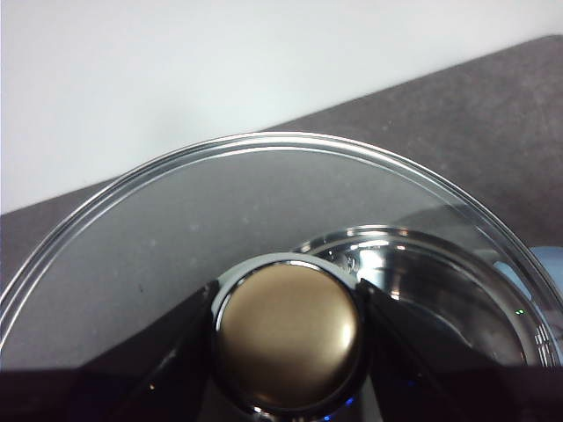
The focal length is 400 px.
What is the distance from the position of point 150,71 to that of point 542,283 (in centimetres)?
64.8

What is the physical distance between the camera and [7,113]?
0.61 metres

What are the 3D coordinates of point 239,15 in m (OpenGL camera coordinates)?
(-0.080, 0.325, -0.663)

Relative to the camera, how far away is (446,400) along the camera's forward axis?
71 mm

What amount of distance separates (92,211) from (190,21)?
552 mm

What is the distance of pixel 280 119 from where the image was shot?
810 millimetres

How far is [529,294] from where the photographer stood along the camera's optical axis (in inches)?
6.75

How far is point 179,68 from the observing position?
0.68 metres

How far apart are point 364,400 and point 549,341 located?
9.6 centimetres

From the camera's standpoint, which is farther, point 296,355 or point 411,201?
point 411,201

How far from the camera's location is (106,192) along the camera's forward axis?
0.19 m

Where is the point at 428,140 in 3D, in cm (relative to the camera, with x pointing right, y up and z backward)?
(25.6, 13.0, -72.9)

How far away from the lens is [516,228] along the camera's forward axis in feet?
1.83

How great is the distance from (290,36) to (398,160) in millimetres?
594

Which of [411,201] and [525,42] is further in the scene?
[525,42]

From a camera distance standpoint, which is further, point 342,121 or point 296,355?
point 342,121

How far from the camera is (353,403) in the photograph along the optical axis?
116 mm

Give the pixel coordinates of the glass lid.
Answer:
(176, 238)
